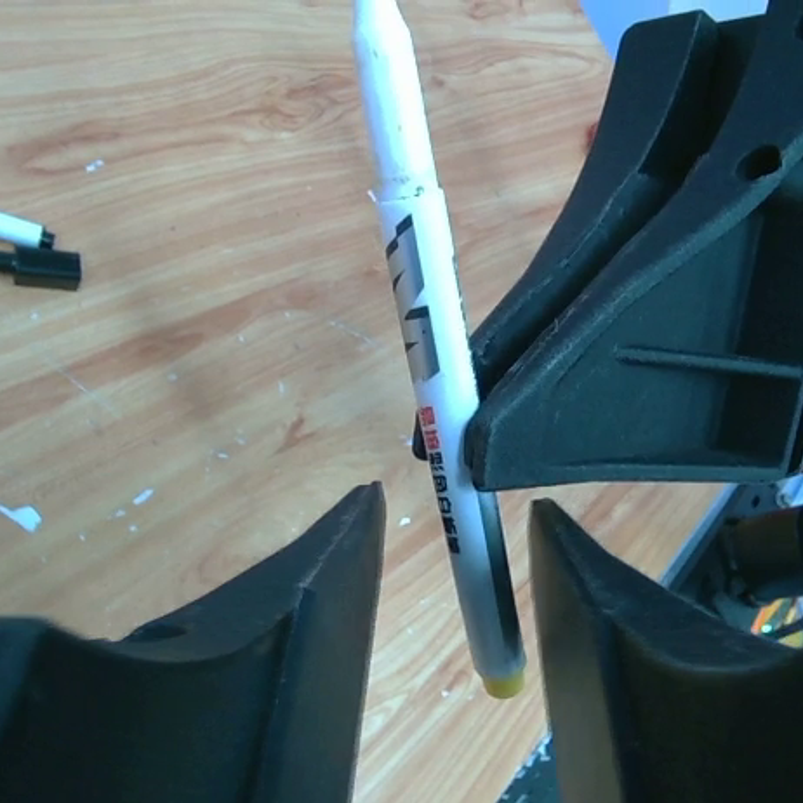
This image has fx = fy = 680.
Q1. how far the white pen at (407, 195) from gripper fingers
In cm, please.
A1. 7.5

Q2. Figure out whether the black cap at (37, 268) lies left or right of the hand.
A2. left

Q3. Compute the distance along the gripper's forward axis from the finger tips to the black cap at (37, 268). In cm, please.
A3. 12.9

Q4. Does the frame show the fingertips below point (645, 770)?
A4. no

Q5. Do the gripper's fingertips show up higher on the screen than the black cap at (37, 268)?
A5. no

